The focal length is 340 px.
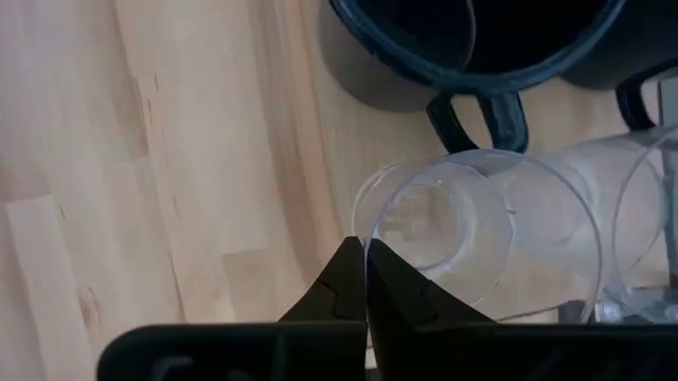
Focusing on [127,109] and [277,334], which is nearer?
[277,334]

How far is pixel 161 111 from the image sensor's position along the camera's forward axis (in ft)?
1.019

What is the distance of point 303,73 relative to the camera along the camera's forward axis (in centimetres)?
31.9

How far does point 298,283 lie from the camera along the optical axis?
33.6 centimetres

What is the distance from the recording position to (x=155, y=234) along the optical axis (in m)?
0.320

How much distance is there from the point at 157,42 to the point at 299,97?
135 millimetres

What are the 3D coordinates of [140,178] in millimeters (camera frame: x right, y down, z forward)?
(-181, -12, 314)

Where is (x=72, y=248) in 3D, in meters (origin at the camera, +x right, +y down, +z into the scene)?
(-0.244, 0.052, 0.314)

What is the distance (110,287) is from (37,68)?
0.205 meters

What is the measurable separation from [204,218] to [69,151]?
13.3cm

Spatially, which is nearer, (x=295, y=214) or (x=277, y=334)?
(x=277, y=334)

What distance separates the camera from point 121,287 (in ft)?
1.054

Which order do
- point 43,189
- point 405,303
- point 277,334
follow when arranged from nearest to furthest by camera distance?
point 277,334 → point 405,303 → point 43,189

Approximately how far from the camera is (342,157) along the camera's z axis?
32.9 cm

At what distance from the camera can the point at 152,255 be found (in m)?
0.321

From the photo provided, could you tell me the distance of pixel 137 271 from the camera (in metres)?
0.321

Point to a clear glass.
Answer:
(434, 233)

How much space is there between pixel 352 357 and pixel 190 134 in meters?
0.318
